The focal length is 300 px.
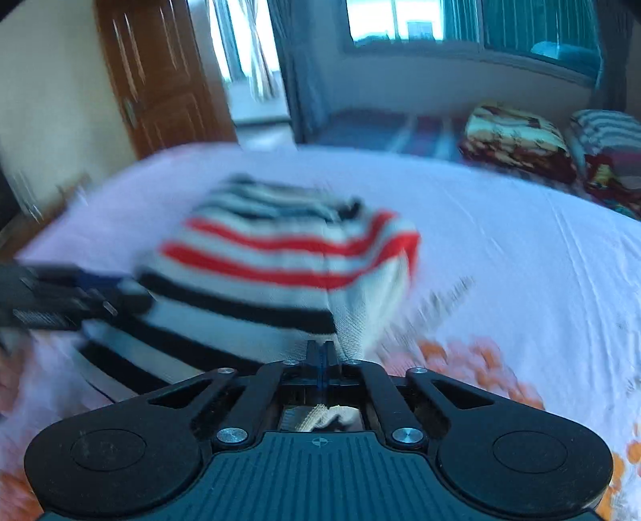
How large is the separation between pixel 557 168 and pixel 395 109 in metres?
0.960

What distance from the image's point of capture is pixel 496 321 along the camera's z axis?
188mm

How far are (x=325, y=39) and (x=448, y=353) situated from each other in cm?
176.4

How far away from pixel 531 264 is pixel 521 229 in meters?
0.053

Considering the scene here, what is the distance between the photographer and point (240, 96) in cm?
306.8

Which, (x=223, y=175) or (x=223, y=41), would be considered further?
(x=223, y=41)

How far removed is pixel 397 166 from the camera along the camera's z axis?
382 mm

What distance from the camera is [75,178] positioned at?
48.03 inches

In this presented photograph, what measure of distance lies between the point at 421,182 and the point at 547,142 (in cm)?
87.8

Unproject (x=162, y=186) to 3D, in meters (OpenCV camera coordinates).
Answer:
(-0.271, -0.156, 0.439)

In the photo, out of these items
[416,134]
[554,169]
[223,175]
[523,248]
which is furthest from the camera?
[416,134]

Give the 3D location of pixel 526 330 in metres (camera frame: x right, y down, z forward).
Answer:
(0.149, 0.038, 0.176)

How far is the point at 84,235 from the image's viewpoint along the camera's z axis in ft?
1.186

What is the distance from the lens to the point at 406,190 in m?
0.327

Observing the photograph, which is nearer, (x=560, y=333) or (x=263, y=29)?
(x=560, y=333)

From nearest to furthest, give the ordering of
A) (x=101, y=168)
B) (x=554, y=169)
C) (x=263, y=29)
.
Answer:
(x=554, y=169) → (x=101, y=168) → (x=263, y=29)

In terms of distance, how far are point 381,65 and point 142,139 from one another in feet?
5.057

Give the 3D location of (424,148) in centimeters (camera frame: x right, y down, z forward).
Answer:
(40.1, -50.7, 104.4)

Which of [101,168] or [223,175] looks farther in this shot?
[101,168]

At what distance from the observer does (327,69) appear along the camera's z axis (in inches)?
55.05

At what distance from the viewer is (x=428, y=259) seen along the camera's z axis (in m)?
0.241

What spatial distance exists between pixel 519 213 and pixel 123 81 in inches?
82.51

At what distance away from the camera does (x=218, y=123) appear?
6.434ft
